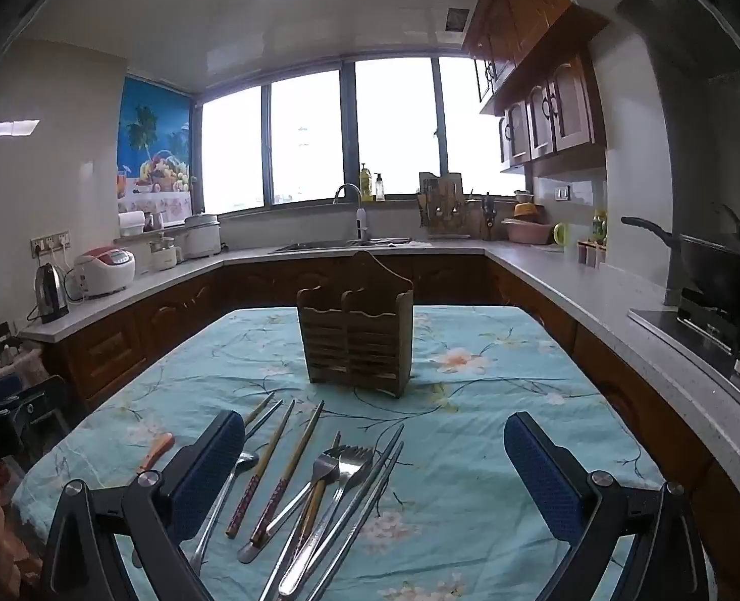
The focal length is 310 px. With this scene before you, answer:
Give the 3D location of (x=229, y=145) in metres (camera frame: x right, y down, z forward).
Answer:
(-1.065, -1.203, 1.998)

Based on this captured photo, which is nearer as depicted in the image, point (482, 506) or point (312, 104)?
point (482, 506)

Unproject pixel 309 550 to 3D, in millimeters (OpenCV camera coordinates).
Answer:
(-46, 185, 173)

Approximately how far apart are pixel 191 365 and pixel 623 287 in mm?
1059

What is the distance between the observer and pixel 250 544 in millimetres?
174

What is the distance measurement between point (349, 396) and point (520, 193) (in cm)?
185.2

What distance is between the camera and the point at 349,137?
6.250 ft

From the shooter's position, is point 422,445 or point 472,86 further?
point 472,86

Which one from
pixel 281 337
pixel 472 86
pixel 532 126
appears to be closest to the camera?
pixel 281 337

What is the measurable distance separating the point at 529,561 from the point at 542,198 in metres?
1.95

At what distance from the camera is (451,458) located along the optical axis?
0.877ft

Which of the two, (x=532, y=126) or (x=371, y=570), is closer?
(x=371, y=570)

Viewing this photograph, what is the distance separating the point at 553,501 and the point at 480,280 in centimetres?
141.7

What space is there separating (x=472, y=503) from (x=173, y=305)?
53.49 inches

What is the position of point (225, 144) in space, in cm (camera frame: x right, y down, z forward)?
(-110.3, -122.3, 199.6)

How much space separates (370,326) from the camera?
370 mm

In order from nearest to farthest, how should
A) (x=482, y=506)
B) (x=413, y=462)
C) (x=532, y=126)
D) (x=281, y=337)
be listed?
(x=482, y=506) → (x=413, y=462) → (x=281, y=337) → (x=532, y=126)

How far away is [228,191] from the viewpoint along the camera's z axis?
2.09 m

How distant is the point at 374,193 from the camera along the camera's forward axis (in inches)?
74.72

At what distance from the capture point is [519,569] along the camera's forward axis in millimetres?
138

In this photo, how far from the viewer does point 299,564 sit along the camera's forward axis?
0.524 ft

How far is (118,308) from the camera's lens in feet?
2.80

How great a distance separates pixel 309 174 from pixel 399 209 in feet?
2.23
